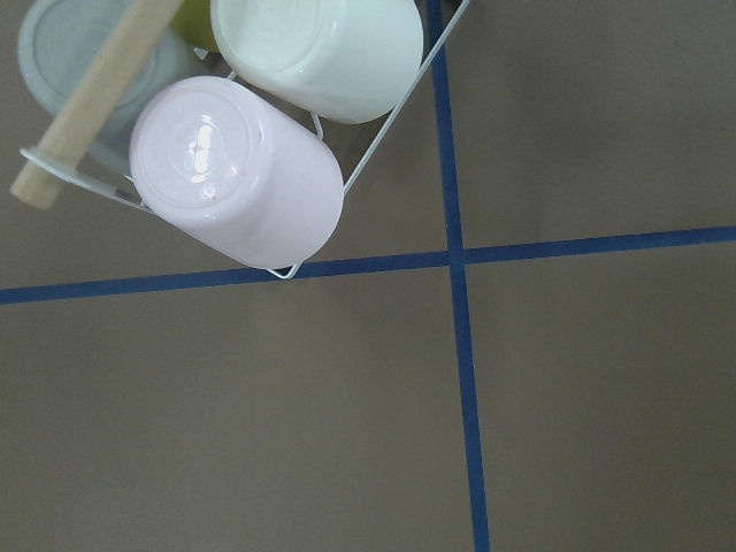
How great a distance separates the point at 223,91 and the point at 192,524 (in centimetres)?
29.0

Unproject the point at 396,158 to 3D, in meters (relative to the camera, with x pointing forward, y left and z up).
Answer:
(0.355, -0.018, 0.080)

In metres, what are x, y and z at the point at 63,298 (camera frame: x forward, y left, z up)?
(0.363, 0.207, -0.013)

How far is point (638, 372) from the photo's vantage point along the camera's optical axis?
1.134ft

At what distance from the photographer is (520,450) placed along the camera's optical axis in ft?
1.142

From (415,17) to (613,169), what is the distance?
175mm

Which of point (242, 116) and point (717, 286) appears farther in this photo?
point (717, 286)

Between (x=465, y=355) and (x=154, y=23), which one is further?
(x=465, y=355)

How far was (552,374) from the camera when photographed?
348 millimetres

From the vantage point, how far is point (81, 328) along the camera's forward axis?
1.187 feet

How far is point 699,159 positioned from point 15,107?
1.511ft

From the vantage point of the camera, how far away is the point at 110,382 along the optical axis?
14.18 inches

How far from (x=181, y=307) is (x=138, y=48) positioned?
0.202 m

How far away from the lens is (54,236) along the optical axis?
1.193 ft

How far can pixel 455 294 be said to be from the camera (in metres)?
0.352

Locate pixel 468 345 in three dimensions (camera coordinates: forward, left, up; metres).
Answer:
(0.351, -0.066, -0.044)

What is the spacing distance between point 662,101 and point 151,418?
0.398 m

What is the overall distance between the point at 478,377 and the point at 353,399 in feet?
0.274

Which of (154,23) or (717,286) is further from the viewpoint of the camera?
(717,286)

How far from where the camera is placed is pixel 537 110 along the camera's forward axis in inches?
13.85

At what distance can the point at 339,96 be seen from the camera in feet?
0.760
